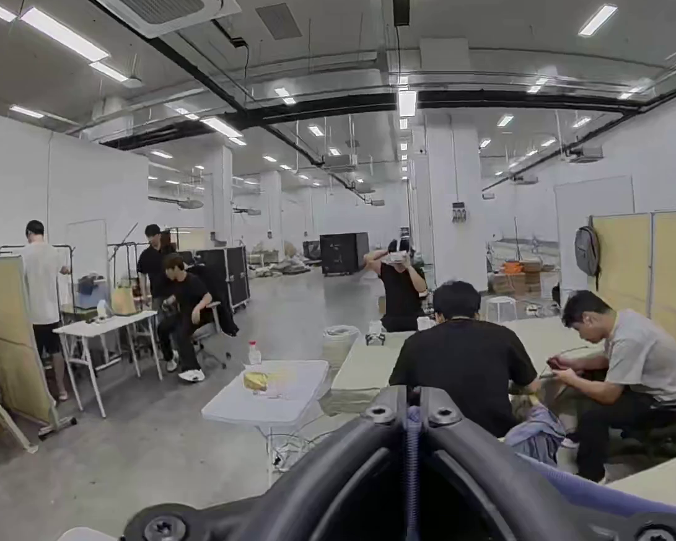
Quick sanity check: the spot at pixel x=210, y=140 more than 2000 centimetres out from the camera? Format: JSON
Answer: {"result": false}
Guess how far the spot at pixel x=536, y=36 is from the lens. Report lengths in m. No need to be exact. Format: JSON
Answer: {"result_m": 5.05}
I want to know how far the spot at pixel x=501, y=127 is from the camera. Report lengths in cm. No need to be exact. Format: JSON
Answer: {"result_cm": 646}
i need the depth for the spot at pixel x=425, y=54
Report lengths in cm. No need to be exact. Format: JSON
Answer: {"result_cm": 578}
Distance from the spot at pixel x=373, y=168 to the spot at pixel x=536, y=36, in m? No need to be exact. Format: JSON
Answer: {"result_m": 4.46}
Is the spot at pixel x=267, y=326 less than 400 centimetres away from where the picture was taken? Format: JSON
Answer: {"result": false}
